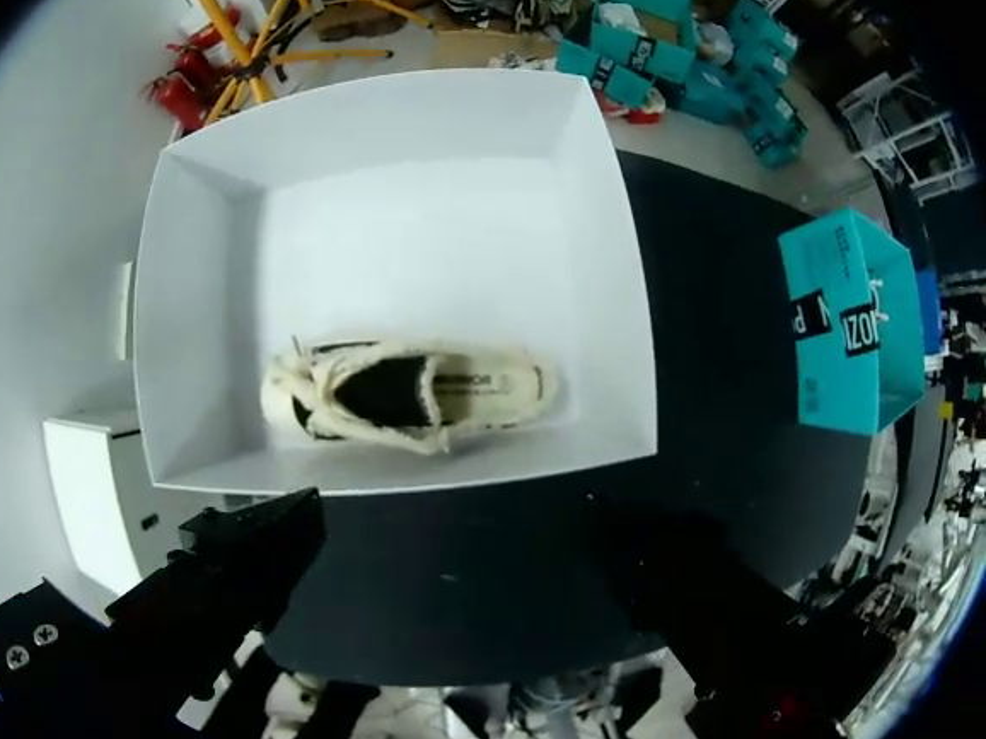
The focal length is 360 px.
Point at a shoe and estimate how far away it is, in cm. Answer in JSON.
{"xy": [408, 395], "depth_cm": 28.0}
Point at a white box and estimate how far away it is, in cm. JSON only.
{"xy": [449, 205], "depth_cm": 33.9}
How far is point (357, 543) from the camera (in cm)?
34.5
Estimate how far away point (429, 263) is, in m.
0.34
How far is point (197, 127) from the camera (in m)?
0.91
